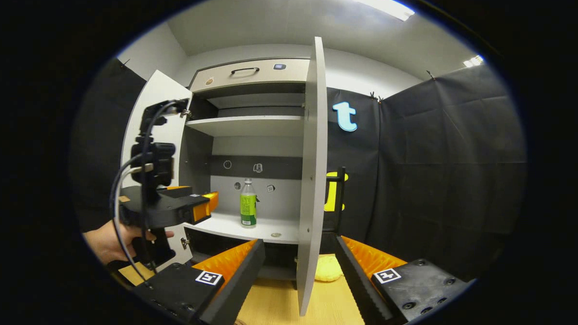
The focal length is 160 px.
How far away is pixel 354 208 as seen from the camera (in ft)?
3.460

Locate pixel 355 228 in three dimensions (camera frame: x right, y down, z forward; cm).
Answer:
(52.9, 59.3, 104.5)

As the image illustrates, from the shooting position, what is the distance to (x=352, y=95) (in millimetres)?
1112

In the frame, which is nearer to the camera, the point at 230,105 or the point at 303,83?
the point at 303,83

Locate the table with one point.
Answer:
[276,307]

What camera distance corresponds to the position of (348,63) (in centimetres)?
122.4

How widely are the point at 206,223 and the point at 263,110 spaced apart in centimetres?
67.0

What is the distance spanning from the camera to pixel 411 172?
2.491ft

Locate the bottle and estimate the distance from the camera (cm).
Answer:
(248, 205), 54.8 cm

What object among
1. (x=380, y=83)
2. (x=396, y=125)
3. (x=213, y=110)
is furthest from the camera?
(x=380, y=83)

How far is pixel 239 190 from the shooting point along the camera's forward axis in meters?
0.772

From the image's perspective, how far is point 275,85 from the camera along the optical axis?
520 mm

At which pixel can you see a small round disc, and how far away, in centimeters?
(275,234), 51.1 centimeters

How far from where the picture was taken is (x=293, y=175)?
0.771 metres

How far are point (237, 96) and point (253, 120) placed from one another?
0.743 ft

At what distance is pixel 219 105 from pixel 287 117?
444mm

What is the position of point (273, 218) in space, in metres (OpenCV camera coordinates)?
(-0.078, 0.311, 0.708)

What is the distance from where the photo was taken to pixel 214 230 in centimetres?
47.2

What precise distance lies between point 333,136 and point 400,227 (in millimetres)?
892

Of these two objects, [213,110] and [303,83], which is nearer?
[303,83]
